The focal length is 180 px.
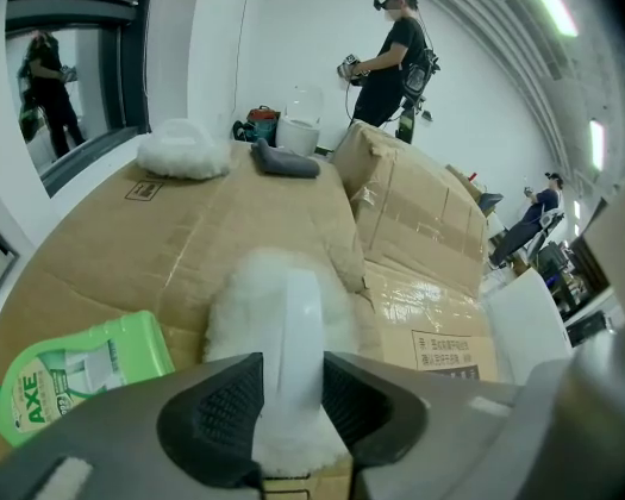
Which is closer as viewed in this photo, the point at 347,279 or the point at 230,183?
the point at 347,279

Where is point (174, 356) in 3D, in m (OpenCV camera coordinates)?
(-0.118, 0.090, 0.111)

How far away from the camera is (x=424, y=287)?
0.420 meters

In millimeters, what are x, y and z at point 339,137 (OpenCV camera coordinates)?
(368, -1450, 2158)

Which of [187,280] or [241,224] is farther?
[241,224]

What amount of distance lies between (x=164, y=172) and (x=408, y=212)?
0.522m

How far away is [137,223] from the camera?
180 millimetres

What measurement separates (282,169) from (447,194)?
0.461m

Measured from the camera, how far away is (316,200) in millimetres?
339

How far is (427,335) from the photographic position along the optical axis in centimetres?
32.2

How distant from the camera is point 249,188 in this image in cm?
29.9

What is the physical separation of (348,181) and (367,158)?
7.4cm

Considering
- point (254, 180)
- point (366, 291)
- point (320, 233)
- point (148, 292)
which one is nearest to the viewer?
point (148, 292)

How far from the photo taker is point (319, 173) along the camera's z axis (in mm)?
399

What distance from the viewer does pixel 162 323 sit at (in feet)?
0.407

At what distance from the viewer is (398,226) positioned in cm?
42.1

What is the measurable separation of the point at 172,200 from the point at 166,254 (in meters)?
0.109

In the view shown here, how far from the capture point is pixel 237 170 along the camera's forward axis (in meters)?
0.330

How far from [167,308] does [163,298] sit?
13 millimetres

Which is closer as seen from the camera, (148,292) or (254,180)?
(148,292)

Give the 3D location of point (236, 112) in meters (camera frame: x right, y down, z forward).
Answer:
(-0.723, -1.408, 1.505)

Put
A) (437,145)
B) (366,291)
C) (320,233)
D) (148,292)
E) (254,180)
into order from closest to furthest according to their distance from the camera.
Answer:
(148,292) → (366,291) → (320,233) → (254,180) → (437,145)

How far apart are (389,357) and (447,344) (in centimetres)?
18.6
